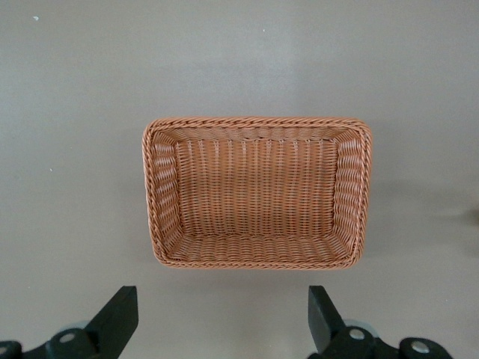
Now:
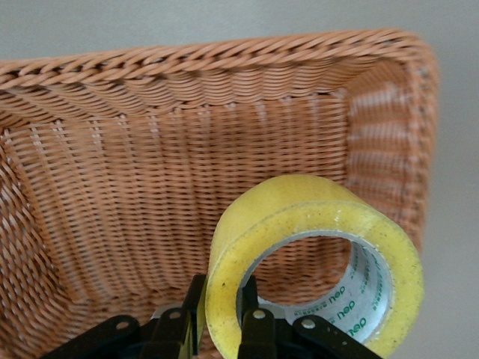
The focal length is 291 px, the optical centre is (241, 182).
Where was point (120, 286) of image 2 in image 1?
[210, 228]
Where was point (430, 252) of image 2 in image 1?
[382, 231]
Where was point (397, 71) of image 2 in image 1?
[356, 134]
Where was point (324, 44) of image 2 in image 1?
[325, 121]
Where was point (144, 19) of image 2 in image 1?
[248, 100]
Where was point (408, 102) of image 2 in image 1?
[360, 147]
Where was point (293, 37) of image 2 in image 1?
[312, 118]
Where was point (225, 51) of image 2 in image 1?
[285, 120]
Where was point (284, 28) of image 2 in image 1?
[309, 109]
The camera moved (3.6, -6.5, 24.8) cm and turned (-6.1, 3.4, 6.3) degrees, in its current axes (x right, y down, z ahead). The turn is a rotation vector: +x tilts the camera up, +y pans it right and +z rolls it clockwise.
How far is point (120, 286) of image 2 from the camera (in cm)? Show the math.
In image 1: (210, 228)
Lens distortion: small
Without the rotation = (210, 228) rotated by (6.1, -3.4, -6.3) degrees = (196, 201)
Parallax in y = 201 - 286 = -85 px
Pixels from centre = 201 - 182 = 19 px
Depth = (focal length * move down - pixels from centre * move ahead) / parallax = (291 * (-6.5) - 19 * 24.8) / (-85) = (-1891.5 - 471.2) / (-85) = -2362.7 / (-85) = 27.8 cm
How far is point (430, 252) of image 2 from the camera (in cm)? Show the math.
In image 1: (382, 231)
Lens distortion: small
Without the rotation = (382, 231) rotated by (6.1, -3.4, -6.3) degrees = (363, 185)
Parallax in x = 363 - 430 = -67 px
Pixels from centre = 363 - 241 = 122 px
Depth = (focal length * move right - pixels from centre * move ahead) / parallax = (291 * 3.6 - 122 * 24.8) / (-67) = (1047.6 - 3025.6) / (-67) = -1978 / (-67) = 29.5 cm
